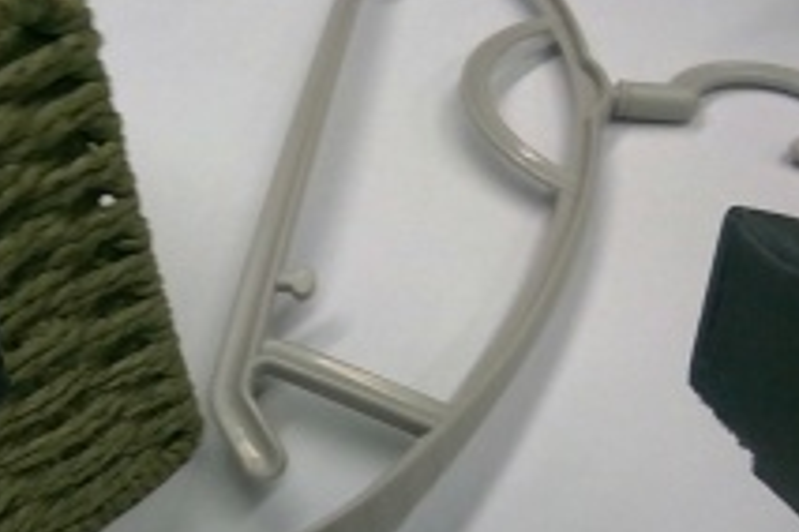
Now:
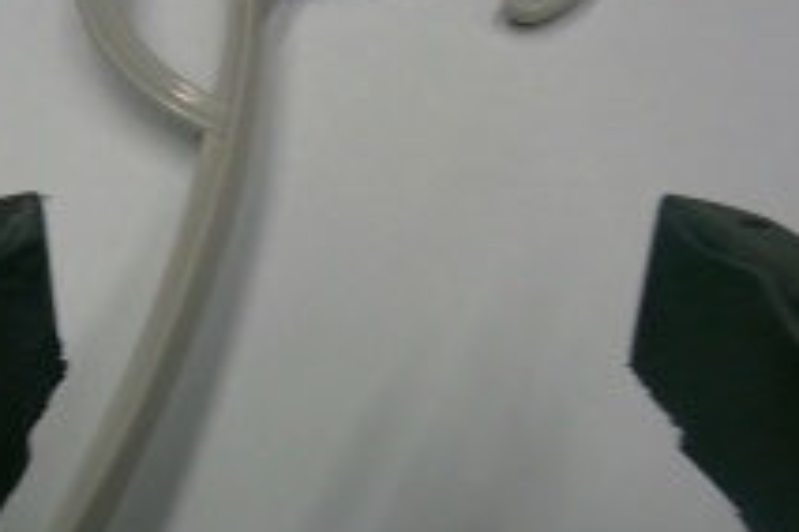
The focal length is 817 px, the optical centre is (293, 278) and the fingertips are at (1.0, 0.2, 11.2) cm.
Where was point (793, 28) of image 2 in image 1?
out of view
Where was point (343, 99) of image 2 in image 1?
[660, 192]
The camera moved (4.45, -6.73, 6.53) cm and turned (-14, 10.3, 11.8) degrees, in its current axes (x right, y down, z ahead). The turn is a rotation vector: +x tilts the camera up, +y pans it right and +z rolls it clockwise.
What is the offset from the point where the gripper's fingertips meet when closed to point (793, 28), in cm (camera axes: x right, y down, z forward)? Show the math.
Same point in image 1: out of view, so can't triangulate
Depth by eye ≈ 19.6 cm
Right of the camera = (x - centre x) × depth / focal length = (793 - 293) × 19.6 / 817 = 12.0 cm
Down from the camera = (y - centre y) × depth / focal length = (28 - 278) × 19.6 / 817 = -6.0 cm
From the fingertips = (right, down, depth) - fingertips = (12.0, -6.0, 19.6) - (1.0, 0.2, 11.2) = (11.0, -6.2, 8.4) cm
Is that point where the fingertips would close? no
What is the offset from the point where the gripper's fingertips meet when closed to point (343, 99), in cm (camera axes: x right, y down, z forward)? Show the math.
Same point in image 1: (660, 192)
Lens distortion: small
Corrected for the turn = (660, 192) rotated by (14, -10.3, -11.8) degrees = (468, -67)
Parallax in y = -67 - 99 = -166 px
Pixels from centre = -67 - 278 = -345 px
Depth = (focal length × move down - pixels from centre × move ahead) / parallax = (817 × (-6.73) - (-345) × 6.53) / (-166) = (-5498.41 - (-2252.85)) / (-166) = -3245.56 / (-166) = 19.6 cm
Right of the camera = (x - centre x) × depth / focal length = (343 - 293) × 19.6 / 817 = 1.2 cm
Down from the camera = (y - centre y) × depth / focal length = (99 - 278) × 19.6 / 817 = -4.3 cm
From the fingertips = (right, down, depth) - fingertips = (1.2, -4.3, 19.6) - (1.0, 0.2, 11.2) = (0.2, -4.5, 8.4) cm
Is that point where the fingertips would close? no
